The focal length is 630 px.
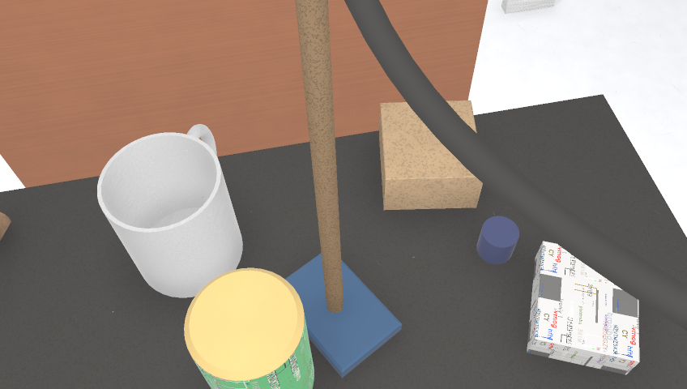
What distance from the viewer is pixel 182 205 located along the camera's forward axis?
1.823ft

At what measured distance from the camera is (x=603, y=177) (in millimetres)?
574

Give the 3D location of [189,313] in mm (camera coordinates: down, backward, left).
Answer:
(73, -390, 95)

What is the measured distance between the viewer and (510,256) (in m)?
0.526

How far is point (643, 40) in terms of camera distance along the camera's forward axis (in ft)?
6.644

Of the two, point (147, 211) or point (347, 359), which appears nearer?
point (347, 359)

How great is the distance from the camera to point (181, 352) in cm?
48.9

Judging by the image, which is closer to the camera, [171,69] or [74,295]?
[74,295]

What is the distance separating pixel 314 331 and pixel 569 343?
18.6cm

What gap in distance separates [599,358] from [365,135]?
28.3 centimetres

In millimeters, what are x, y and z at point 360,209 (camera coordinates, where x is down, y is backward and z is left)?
(13, -561, -15)

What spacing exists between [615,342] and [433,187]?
181 mm

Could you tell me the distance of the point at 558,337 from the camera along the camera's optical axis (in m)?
0.459

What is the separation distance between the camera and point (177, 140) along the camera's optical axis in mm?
484

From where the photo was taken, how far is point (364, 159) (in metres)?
0.593

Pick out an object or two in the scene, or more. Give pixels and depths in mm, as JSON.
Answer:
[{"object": "box", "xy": [581, 314], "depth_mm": 469}, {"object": "can", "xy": [249, 332], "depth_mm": 381}, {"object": "mug", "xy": [166, 197], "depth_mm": 539}]

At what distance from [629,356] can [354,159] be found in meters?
0.282
